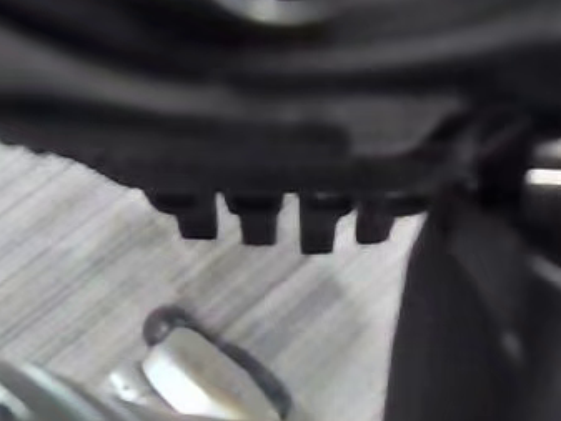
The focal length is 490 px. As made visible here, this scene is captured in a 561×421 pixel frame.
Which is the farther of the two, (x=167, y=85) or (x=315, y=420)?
(x=315, y=420)

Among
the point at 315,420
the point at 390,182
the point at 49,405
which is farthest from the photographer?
the point at 315,420

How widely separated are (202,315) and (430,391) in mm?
557

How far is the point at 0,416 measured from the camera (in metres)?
0.103

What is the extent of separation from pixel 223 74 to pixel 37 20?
0.055 ft

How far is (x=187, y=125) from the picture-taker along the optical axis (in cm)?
5.5

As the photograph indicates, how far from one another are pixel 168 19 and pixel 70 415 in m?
0.106

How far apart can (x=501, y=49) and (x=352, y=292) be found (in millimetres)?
589

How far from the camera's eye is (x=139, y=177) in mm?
71

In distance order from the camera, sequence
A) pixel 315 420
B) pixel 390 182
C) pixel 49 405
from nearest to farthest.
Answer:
pixel 390 182 → pixel 49 405 → pixel 315 420

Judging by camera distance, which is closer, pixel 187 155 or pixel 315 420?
pixel 187 155

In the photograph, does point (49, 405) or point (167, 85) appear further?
point (49, 405)

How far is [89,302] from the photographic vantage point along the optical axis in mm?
582

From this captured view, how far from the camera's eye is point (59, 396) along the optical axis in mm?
123

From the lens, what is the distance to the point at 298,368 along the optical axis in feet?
1.955

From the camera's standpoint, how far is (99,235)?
595mm

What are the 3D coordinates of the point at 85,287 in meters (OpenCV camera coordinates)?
(-0.231, 0.092, 0.584)

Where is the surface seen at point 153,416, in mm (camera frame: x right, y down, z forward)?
(-40, 65, 150)

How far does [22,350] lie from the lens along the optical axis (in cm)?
56.5

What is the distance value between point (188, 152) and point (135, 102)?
1.1cm

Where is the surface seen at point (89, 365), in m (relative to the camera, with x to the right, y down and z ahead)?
(-0.227, 0.184, 0.570)

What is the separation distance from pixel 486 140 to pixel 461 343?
2.2 cm

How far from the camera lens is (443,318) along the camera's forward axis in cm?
5.6
